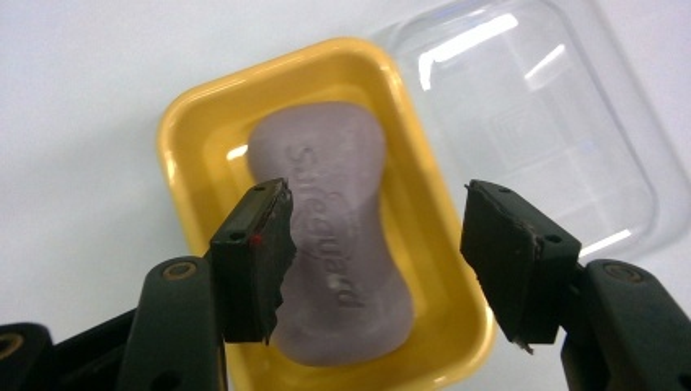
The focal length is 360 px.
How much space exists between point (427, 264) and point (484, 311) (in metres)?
0.029

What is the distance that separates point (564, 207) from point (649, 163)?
4.6 centimetres

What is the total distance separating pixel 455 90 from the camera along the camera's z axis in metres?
0.164

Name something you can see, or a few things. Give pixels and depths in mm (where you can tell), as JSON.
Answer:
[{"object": "clear plastic lid", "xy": [538, 105]}, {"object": "yellow soap dish", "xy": [191, 139], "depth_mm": 132}]

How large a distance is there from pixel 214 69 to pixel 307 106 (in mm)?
63

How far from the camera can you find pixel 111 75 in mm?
164

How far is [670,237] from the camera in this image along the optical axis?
158 mm

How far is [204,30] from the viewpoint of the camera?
16.6cm

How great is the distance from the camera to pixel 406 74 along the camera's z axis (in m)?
0.164

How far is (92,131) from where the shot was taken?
0.530 feet

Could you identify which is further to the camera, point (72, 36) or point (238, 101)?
point (72, 36)

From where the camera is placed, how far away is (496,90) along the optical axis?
0.539ft

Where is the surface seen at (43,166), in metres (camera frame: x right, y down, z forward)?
(-0.138, -0.013, 0.160)

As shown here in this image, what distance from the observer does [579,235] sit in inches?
6.24

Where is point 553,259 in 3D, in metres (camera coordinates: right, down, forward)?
(0.040, 0.012, 0.068)

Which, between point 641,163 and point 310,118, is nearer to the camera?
point 310,118

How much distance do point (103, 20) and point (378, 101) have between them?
0.140 m

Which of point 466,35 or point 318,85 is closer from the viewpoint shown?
point 318,85
